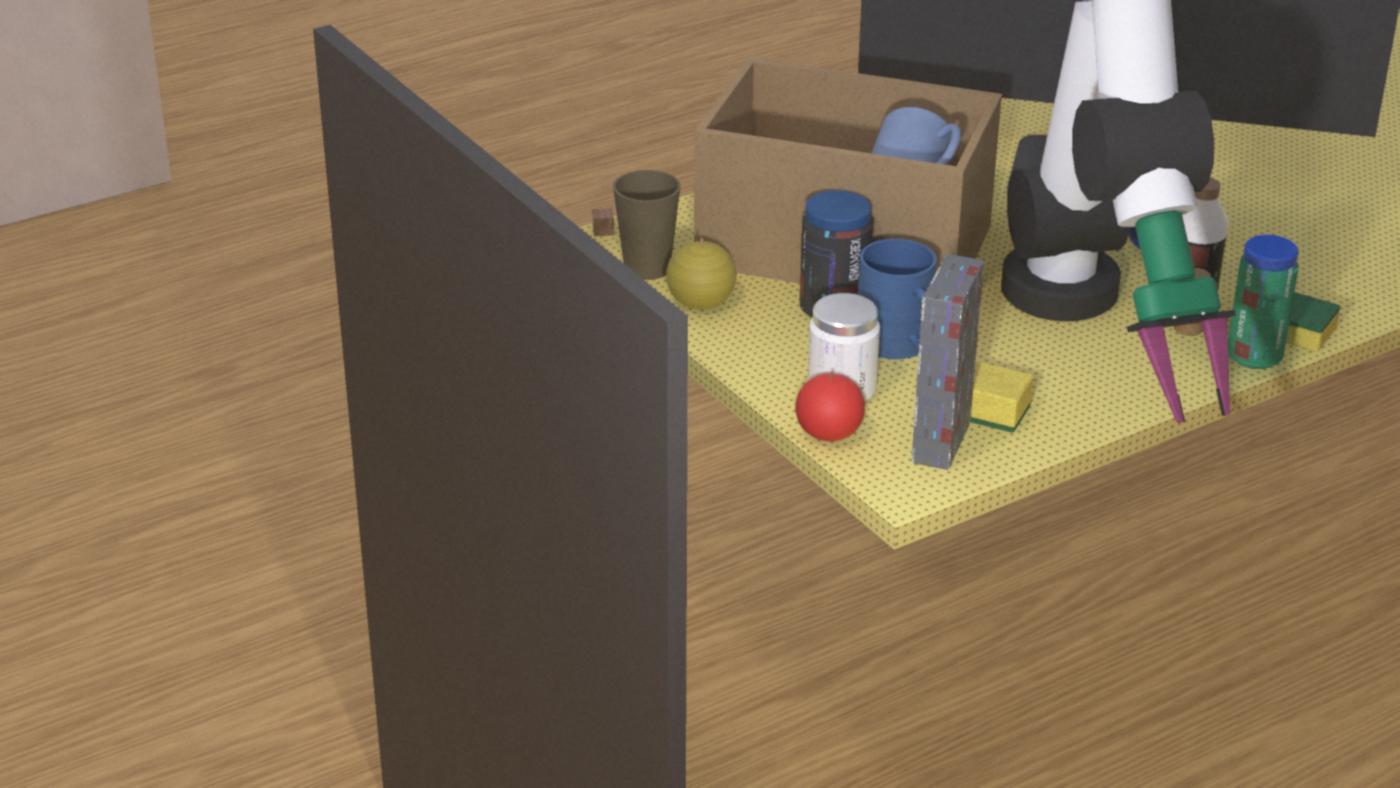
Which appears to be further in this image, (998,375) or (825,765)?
(825,765)

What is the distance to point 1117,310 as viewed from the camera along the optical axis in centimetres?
253.0

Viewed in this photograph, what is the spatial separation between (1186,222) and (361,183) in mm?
883

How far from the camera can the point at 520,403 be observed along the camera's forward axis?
2.20m

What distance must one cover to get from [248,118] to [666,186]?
88.38 inches

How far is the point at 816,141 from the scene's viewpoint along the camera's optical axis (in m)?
2.69

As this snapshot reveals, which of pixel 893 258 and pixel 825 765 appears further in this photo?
pixel 825 765

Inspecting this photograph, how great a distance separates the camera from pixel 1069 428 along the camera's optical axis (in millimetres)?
2334

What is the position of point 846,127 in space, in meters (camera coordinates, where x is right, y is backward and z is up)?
(0.170, -2.670, 0.310)

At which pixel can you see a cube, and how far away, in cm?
(603, 222), 265.4 cm

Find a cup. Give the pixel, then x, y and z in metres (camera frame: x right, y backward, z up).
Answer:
[647,220], at (-0.058, -2.528, 0.191)

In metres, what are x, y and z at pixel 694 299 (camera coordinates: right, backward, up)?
(-0.006, -2.493, 0.103)

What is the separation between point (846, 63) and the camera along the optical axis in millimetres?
4853

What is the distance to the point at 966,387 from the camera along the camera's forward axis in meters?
2.28

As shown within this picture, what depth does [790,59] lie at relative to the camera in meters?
4.87

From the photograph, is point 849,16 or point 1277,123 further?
point 849,16

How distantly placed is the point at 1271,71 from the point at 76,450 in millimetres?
1964

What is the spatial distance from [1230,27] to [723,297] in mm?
681

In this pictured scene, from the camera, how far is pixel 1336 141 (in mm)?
2879
